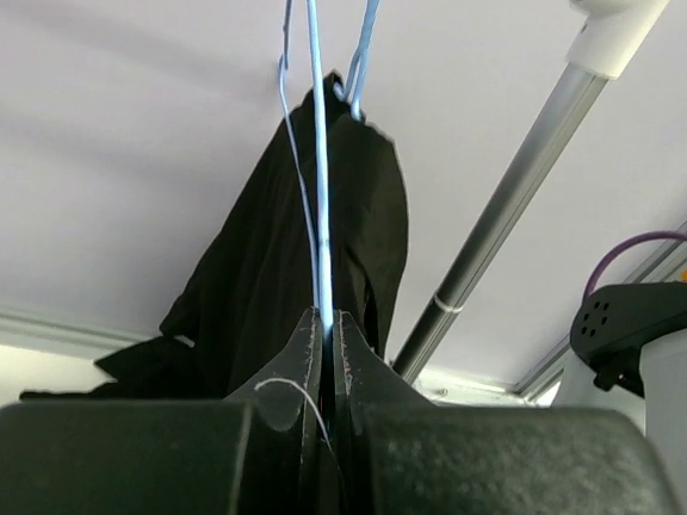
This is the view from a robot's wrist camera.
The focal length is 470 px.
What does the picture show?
A robot gripper's view of black fabric hanging from a light blue hanger or cord, with a metal pole to the right and a pale surface behind.
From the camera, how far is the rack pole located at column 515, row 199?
25.9 cm
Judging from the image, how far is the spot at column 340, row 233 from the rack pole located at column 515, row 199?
11.8 cm
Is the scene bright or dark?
The scene is fairly bright, though the black fabric shows little detail.
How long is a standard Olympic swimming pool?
An Olympic swimming pool is 50 metres long.
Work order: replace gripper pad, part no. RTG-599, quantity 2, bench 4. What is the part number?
The part number is RTG-599.
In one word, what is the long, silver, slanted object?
Pole
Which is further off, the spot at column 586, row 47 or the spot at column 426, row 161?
The spot at column 426, row 161
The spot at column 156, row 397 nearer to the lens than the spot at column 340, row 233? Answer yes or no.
No
